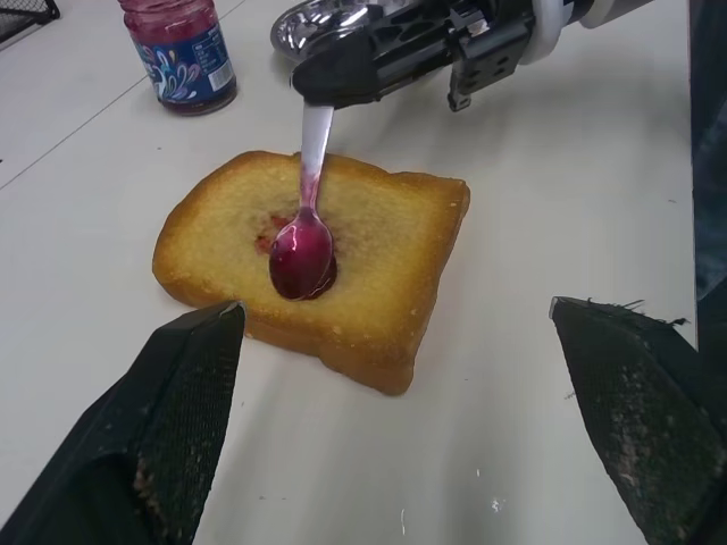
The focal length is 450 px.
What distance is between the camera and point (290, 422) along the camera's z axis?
0.178 metres

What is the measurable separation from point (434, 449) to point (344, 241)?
9.6 cm

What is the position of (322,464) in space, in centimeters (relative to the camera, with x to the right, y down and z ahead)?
(-1.4, 6.7, 16.8)

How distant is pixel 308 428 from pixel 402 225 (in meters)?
0.099

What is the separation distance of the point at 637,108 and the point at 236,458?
0.317m

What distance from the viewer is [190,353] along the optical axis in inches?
2.81

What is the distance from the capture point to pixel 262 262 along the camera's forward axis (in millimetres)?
205

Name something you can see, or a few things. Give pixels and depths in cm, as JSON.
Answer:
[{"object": "spoon", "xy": [304, 216], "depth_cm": 19.8}]

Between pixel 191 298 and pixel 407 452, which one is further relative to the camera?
pixel 191 298

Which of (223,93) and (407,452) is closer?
(407,452)

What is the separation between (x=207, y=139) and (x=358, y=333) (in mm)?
197

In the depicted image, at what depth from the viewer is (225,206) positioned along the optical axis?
0.754ft

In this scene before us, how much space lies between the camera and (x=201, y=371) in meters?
0.075

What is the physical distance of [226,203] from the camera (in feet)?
0.758

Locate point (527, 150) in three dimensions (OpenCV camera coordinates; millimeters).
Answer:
(102, -80, 271)

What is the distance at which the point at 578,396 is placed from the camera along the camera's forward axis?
92mm

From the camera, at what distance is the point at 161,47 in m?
0.279

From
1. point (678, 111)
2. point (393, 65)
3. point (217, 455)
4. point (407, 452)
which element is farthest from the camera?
point (678, 111)
